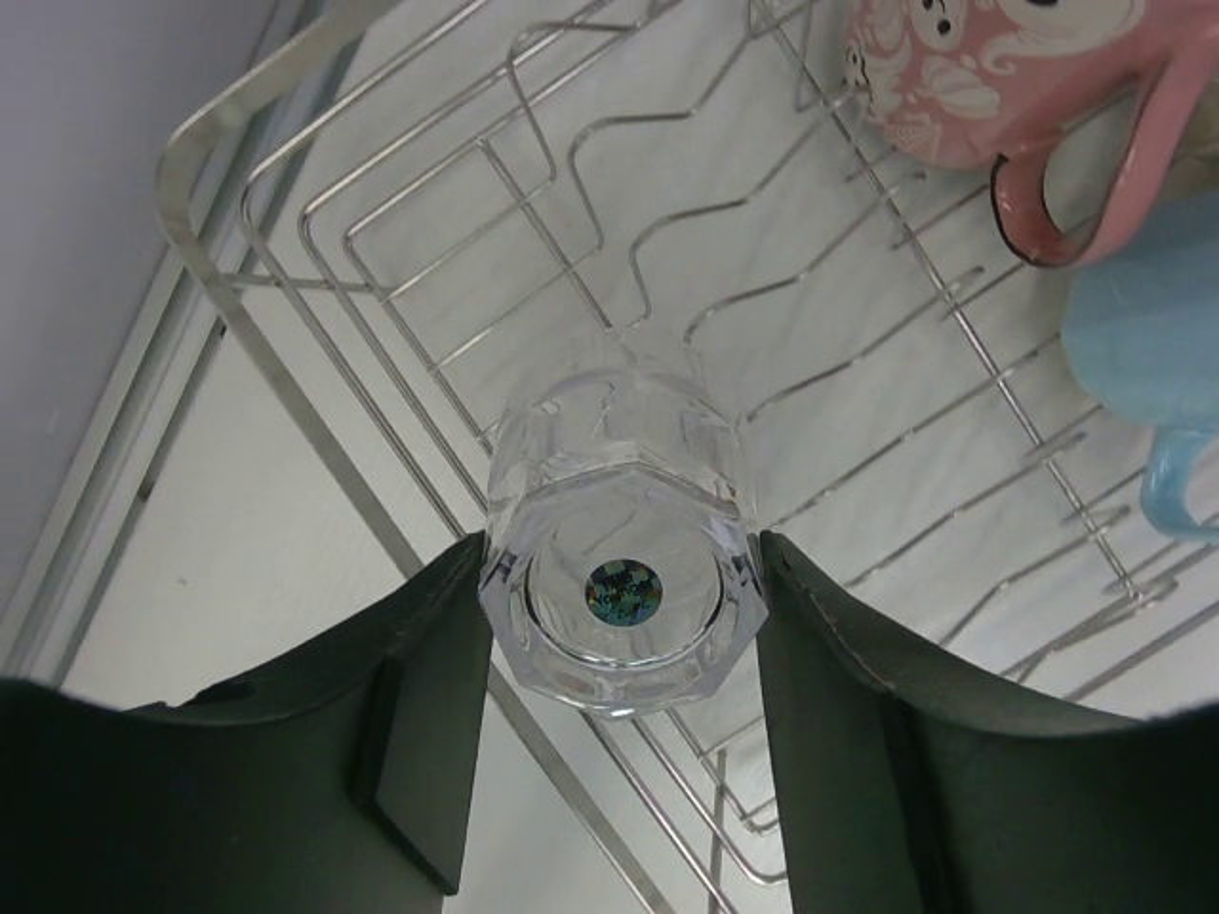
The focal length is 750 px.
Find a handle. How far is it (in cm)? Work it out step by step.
Pixel: (1178, 446)
Endpoints: (1179, 429), (1179, 537)
Apparent span = 537 - 429 = 108 px
True span: about 3.6 cm
Depth = focal length * true span / apparent span = 750 * 3.6 / 108 = 25.0 cm
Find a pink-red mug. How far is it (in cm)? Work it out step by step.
Pixel: (976, 84)
Endpoints: (884, 133), (1181, 133)
Apparent span = 1181 - 884 = 297 px
True span: about 8.9 cm
Depth = focal length * true span / apparent span = 750 * 8.9 / 297 = 22.5 cm
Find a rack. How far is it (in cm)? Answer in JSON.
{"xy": [547, 195], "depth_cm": 29.1}
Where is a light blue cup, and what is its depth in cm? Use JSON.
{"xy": [1139, 328], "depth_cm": 22.8}
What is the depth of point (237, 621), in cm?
31.2
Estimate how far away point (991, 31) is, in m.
0.186
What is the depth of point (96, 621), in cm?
31.3
